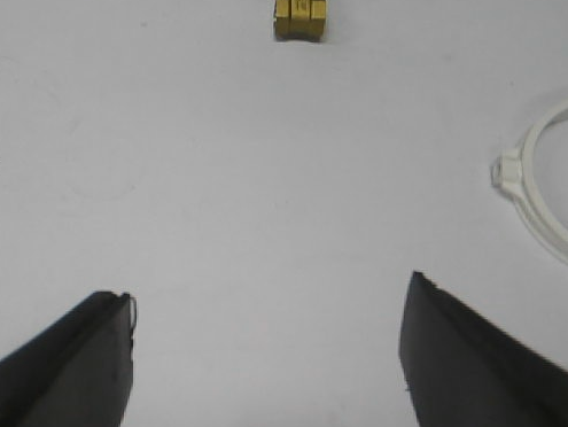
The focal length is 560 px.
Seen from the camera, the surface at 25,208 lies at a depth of 0.33 metres.
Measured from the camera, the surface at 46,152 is 0.34 metres away.
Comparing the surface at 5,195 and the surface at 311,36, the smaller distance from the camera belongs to the surface at 5,195.
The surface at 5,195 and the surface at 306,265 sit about 0.18 metres from each other.
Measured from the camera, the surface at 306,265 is 0.33 metres away.
